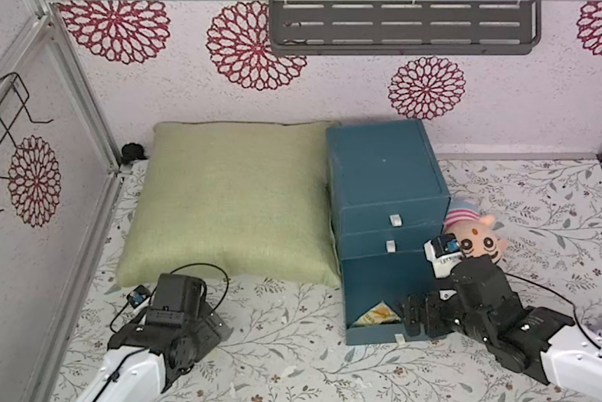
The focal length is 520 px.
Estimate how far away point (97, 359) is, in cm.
92.6
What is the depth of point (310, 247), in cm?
97.2
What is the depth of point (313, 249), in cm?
96.6
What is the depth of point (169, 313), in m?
0.682
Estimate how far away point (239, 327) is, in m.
0.965
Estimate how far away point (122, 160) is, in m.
1.258
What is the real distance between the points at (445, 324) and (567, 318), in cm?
19.1
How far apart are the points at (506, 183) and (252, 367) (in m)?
0.699
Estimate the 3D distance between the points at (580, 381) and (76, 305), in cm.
89.2
